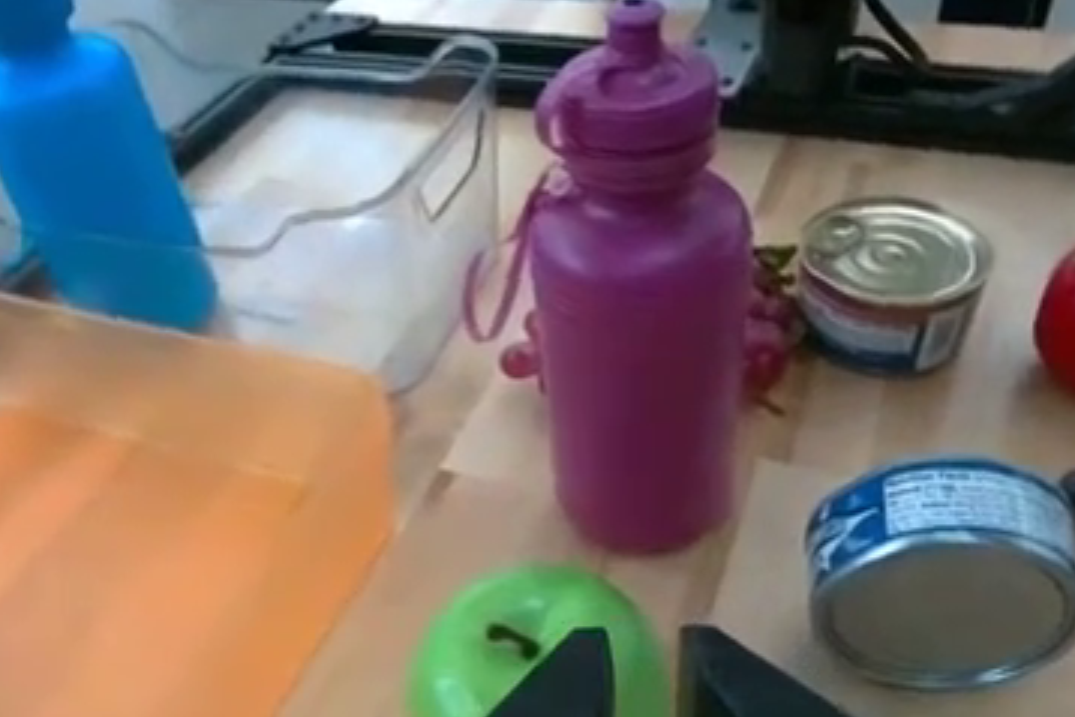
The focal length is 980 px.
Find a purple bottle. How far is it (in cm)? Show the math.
Location: (641, 226)
Edge pixels: (532, 274), (749, 274)
Apparent size = 749 - 532 = 217 px
Real size ≈ 6.8 cm
Distance from the camera = focal length × real size / apparent size = 980 × 6.8 / 217 = 30.7 cm
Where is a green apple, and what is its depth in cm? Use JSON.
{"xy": [505, 619], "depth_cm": 28.6}
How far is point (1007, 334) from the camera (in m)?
0.466
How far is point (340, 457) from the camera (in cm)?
34.5
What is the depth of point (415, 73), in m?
0.666
